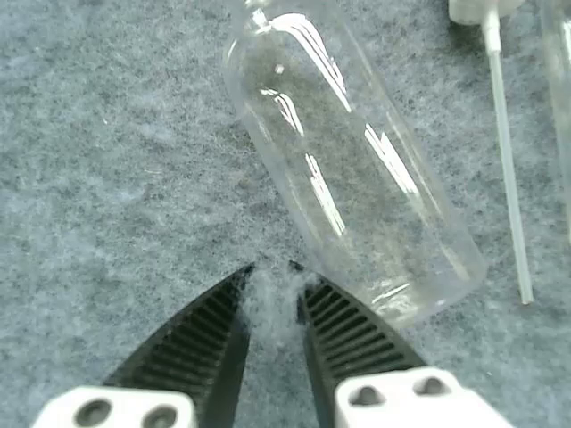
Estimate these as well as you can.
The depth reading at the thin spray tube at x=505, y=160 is 13.8 cm.
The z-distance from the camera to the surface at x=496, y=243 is 13.5 cm.
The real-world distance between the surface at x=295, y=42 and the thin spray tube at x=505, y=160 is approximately 8.4 cm.
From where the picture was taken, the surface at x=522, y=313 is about 13.2 cm away.
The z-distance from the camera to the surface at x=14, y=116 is 15.0 cm.
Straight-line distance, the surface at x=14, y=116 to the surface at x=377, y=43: 13.6 cm.
